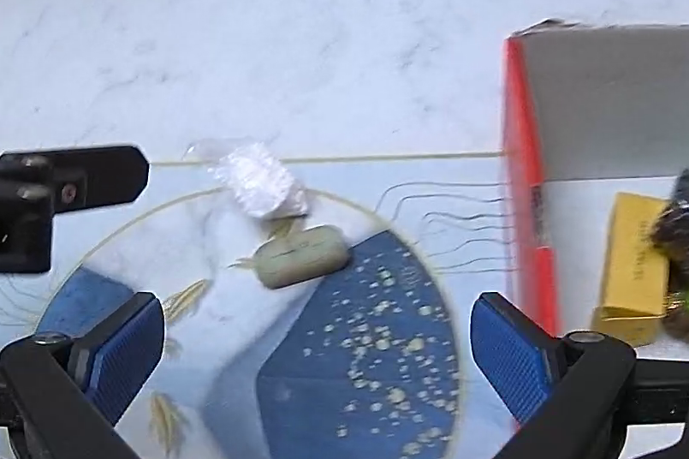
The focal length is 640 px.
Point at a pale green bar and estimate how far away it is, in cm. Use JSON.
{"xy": [303, 256], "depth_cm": 34.0}
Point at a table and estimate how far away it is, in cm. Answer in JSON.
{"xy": [290, 8], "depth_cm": 52.2}
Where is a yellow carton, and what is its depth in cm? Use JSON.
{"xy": [632, 265], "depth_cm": 27.9}
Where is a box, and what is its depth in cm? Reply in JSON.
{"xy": [531, 231], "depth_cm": 23.1}
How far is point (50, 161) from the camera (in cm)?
16.7
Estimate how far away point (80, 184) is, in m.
0.18
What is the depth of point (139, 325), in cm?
11.1
